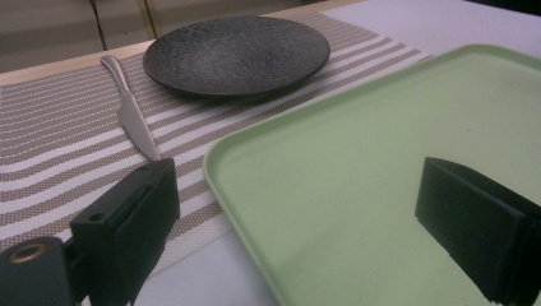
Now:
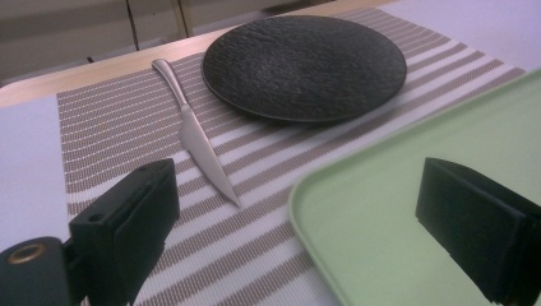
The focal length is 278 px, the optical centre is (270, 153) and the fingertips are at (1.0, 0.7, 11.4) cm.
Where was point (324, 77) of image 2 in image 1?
[259, 65]
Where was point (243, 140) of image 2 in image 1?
[177, 118]
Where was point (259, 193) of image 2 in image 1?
[184, 157]
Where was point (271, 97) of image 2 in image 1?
[206, 81]
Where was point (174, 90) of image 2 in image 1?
[118, 79]
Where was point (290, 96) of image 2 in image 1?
[224, 80]
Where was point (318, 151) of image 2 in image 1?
[244, 123]
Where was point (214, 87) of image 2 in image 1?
[153, 73]
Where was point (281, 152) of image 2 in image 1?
[210, 125]
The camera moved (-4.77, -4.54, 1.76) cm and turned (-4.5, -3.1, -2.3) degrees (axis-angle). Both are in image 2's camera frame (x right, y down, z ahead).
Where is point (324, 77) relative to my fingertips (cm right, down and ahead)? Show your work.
Match in image 1: (259, 65)
Lens distortion: small
Without the rotation = (259, 65) rotated by (4.5, 3.1, 2.3) degrees = (278, 40)
Shift in x = 278 - 324 = -46 px
Pixels from centre = 278 - 270 = 8 px
Depth = (focal length × move right - pixels from centre × move ahead) / shift = (278 × (-4.77) - 8 × 1.76) / (-46) = (-1326.06 - 14.08) / (-46) = -1340.14 / (-46) = 29.1 cm
Right of the camera = (x - centre x) × depth / focal length = (324 - 270) × 29.1 / 278 = 5.7 cm
Down from the camera = (y - centre y) × depth / focal length = (77 - 153) × 29.1 / 278 = -8.0 cm
From the fingertips = (right, down, depth) - fingertips = (5.7, -8.0, 29.1) - (1.0, 0.7, 11.4) = (4.7, -8.7, 17.7) cm
Between the fingers? no
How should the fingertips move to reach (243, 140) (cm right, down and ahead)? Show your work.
Match in image 1: (177, 118)
Lens distortion: small
Without the rotation = (177, 118) rotated by (4.5, 3.1, 2.3) degrees = (194, 93)
Shift in x = 194 - 243 = -49 px
Pixels from centre = 194 - 270 = -76 px
Depth = (focal length × move right - pixels from centre × move ahead) / shift = (278 × (-4.77) - (-76) × 1.76) / (-49) = (-1326.06 - (-133.76)) / (-49) = -1192.3 / (-49) = 24.3 cm
Right of the camera = (x - centre x) × depth / focal length = (243 - 270) × 24.3 / 278 = -2.4 cm
Down from the camera = (y - centre y) × depth / focal length = (140 - 153) × 24.3 / 278 = -1.1 cm
From the fingertips = (right, down, depth) - fingertips = (-2.4, -1.1, 24.3) - (1.0, 0.7, 11.4) = (-3.4, -1.8, 12.9) cm
Between the fingers? no
